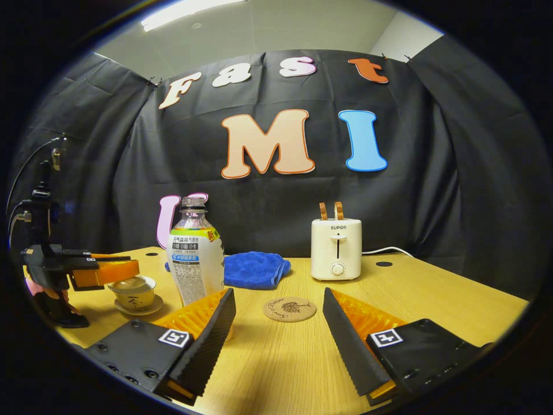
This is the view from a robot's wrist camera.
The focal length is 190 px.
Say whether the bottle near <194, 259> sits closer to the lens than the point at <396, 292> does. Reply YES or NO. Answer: YES.
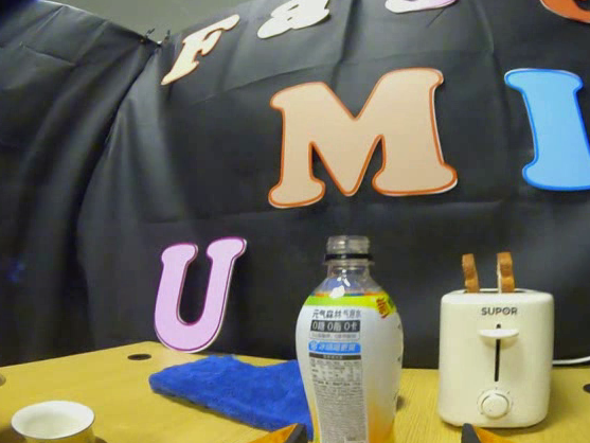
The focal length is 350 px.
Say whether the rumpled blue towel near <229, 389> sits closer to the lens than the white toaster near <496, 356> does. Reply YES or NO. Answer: NO.
